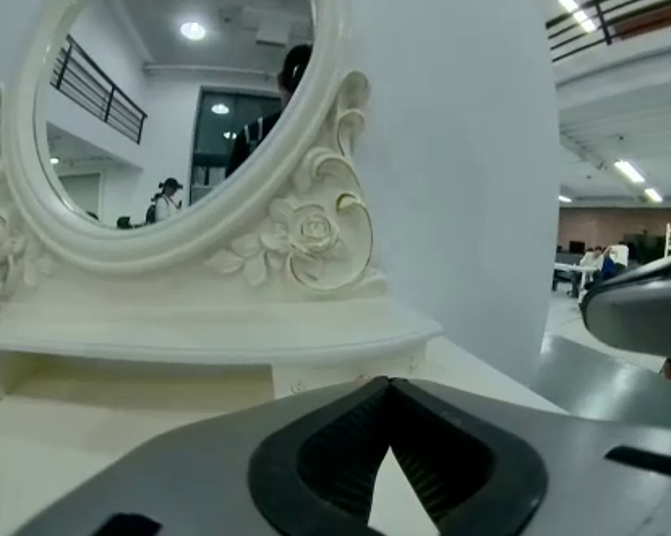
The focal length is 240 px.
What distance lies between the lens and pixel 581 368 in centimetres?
128.3

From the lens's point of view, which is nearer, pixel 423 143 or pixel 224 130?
pixel 224 130

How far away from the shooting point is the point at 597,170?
91.73 inches

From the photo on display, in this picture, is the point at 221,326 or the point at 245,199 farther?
the point at 245,199

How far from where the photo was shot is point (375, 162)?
35.3 centimetres

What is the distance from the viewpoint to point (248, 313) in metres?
0.29

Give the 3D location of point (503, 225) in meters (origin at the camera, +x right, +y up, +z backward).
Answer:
(0.345, 0.089, -0.429)

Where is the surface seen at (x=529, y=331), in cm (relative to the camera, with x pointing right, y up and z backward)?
(49.4, -17.1, -50.3)

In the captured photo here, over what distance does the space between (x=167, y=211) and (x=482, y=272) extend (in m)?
0.54

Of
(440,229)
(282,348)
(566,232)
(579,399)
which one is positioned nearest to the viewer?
(282,348)

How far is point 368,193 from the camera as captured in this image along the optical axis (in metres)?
0.36

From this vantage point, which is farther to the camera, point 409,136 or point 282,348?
point 409,136

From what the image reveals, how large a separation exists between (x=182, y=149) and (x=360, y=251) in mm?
284

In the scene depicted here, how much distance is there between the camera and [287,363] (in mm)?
206

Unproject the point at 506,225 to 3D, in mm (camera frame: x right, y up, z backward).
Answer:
(356, 90, -432)

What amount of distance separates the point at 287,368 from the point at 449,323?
334 mm

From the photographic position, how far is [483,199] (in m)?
0.41

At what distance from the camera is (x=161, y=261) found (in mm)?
274

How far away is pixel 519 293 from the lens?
0.47m

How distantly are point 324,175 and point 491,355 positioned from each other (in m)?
0.52

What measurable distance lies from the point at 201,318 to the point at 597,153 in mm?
4498

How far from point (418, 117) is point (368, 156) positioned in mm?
117

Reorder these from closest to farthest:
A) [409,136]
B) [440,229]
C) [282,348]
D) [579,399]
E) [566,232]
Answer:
[282,348], [409,136], [440,229], [579,399], [566,232]
